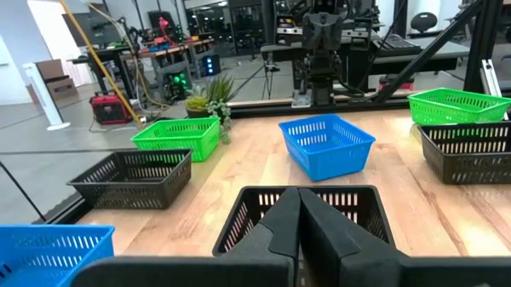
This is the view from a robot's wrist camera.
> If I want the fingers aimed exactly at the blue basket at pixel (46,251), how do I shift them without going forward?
Getting the TCP in line with the blue basket at pixel (46,251) takes 267 millimeters to the left and 150 millimeters down.
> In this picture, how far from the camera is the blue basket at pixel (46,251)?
The picture puts the blue basket at pixel (46,251) at a depth of 306 millimeters.
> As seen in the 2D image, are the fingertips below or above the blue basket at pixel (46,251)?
The fingertips appear above the blue basket at pixel (46,251) in the 2D image.
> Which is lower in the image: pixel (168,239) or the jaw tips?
Pixel (168,239) is lower in the image.
